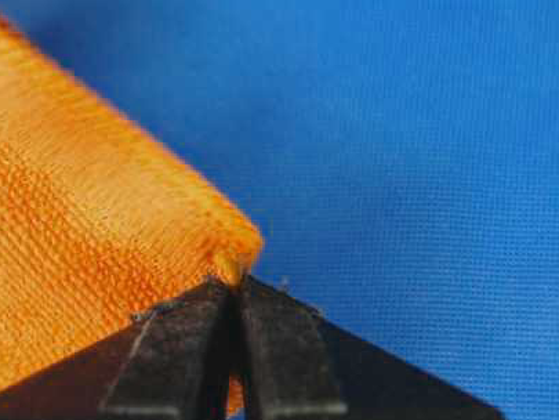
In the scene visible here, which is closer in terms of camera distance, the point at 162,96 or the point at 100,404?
the point at 100,404

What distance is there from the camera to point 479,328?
22.4cm

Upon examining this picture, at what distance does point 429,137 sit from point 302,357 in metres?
0.140

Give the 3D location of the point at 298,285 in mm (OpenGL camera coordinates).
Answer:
(5, -19, -228)

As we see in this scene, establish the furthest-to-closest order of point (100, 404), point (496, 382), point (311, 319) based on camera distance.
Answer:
point (496, 382), point (311, 319), point (100, 404)

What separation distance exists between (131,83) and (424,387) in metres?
0.170

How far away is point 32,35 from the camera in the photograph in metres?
0.253

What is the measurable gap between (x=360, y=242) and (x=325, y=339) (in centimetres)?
11.6

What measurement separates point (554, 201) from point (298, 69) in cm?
7.5

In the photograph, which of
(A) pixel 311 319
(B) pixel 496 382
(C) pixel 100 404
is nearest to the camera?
(C) pixel 100 404

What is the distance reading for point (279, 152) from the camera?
0.238 metres

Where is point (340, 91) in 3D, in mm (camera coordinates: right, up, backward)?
(16, 31, -242)

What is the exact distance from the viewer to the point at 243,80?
0.803 feet

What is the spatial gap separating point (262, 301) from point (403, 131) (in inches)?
4.41

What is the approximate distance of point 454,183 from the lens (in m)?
0.234

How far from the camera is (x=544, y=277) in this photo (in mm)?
227

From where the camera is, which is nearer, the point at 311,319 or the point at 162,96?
the point at 311,319

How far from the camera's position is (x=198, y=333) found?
0.389ft

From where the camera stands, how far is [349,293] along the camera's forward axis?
227 millimetres

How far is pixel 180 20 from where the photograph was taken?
254mm

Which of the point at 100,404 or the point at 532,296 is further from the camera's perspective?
the point at 532,296

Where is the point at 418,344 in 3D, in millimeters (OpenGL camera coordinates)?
(35, -33, -223)

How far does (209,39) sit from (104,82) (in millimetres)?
31
